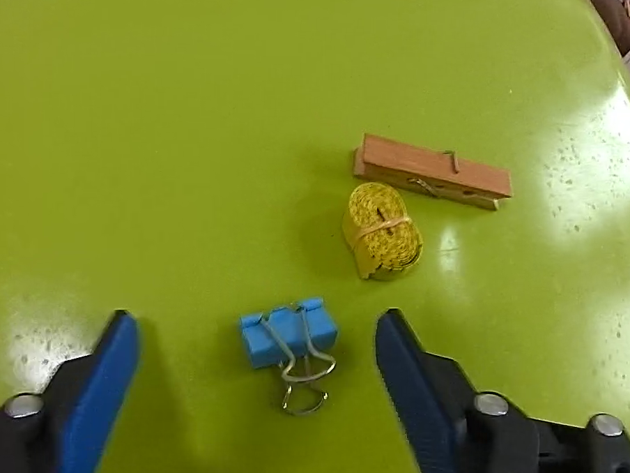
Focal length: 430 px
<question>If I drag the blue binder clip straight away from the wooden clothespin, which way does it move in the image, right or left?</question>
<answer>left</answer>
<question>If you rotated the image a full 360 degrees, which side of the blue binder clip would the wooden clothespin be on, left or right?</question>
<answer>right</answer>
